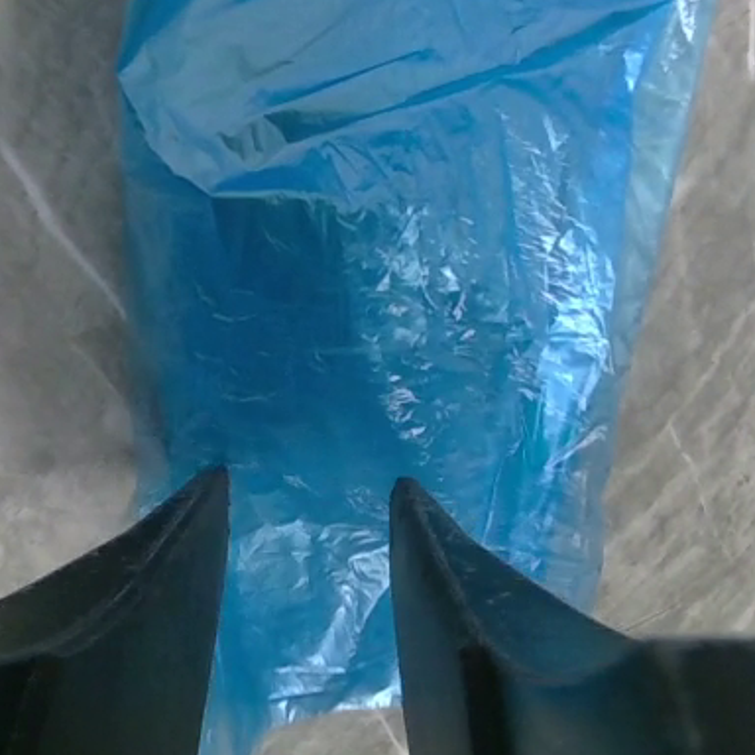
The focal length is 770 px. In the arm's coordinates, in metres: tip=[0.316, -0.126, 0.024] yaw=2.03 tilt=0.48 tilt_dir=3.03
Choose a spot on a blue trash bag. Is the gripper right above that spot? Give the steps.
Blue trash bag: pixel (406, 130)
Where the gripper would land: (293, 454)
Gap right in the image ≈ 0.020 m
Gap up in the image ≈ 0.065 m
Image right, in the arm's axes = (cos(yaw), sin(yaw)) = (cos(2.03), sin(2.03)) = (-0.443, 0.896)
Image up, in the arm's axes = (-sin(yaw), cos(yaw)) = (-0.896, -0.443)
Move = gap right · image right + gap up · image up = 0.020 · (-0.443, 0.896) + 0.065 · (-0.896, -0.443) = (-0.067, -0.011) m
Goal = tip + move = (0.316, -0.126) + (-0.067, -0.011) = (0.249, -0.137) m
Length of the move = √((-0.067)² + (-0.011)²) = 0.068 m
Lined up (within 0.02 m)? 0.068 ≥ 0.02, so no
